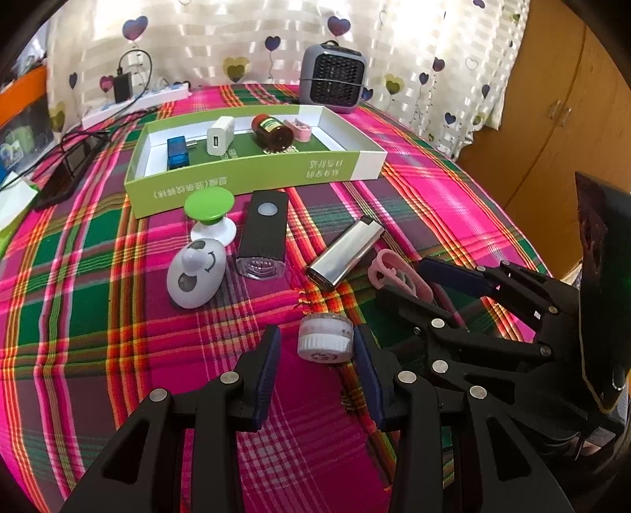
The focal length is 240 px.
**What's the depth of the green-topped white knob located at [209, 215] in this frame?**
13.2 cm

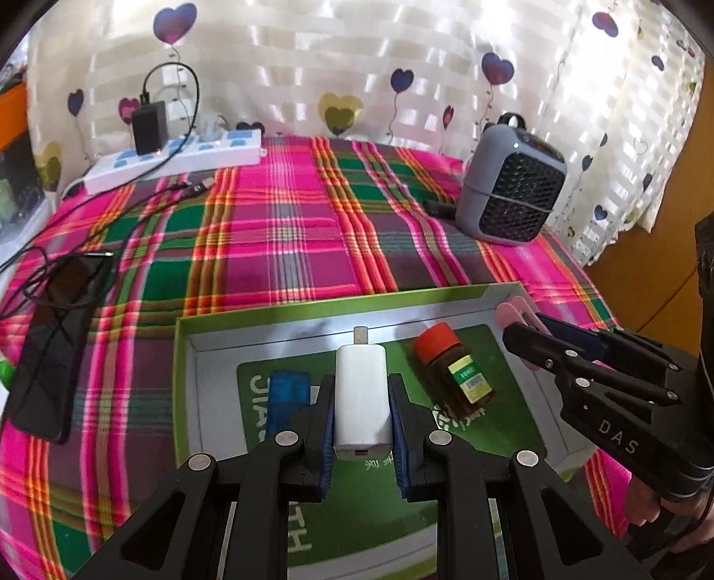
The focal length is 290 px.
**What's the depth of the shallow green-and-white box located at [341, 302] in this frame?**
15.8 cm

